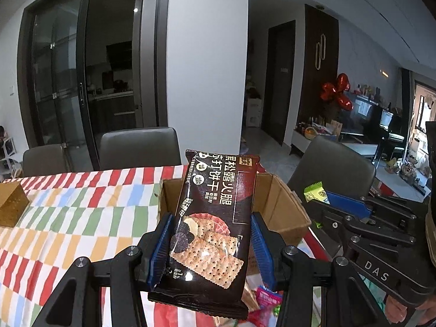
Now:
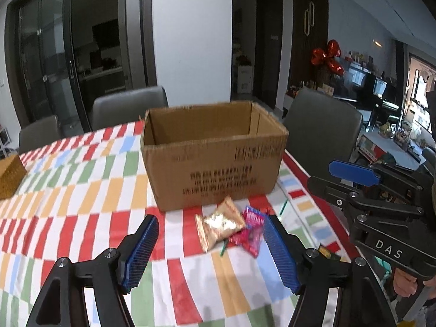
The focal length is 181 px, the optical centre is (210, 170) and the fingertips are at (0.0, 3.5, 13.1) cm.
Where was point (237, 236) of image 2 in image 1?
[249, 315]
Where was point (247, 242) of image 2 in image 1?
[258, 320]
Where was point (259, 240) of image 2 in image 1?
[269, 316]
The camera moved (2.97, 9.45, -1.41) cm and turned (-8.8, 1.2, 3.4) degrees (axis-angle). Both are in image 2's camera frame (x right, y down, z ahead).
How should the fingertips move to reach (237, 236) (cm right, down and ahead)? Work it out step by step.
In image 1: (249, 315)
Lens distortion: too large to triangulate
Depth ≈ 27.4 cm
Right of the camera ≈ 4.3 cm
Down from the camera ≈ 10.5 cm
Offset = (right, down, depth) - fingertips = (4.3, 10.5, 27.4) - (0.0, 3.5, 13.1) = (4.3, 7.0, 14.3) cm
Between the fingers? no
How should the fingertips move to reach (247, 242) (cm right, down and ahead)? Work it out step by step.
In image 1: (258, 320)
Lens distortion: too large to triangulate
Depth ≈ 26.5 cm
Right of the camera ≈ 5.8 cm
Down from the camera ≈ 11.4 cm
Offset = (right, down, depth) - fingertips = (5.8, 11.4, 26.5) - (0.0, 3.5, 13.1) = (5.8, 7.9, 13.4) cm
Between the fingers? no
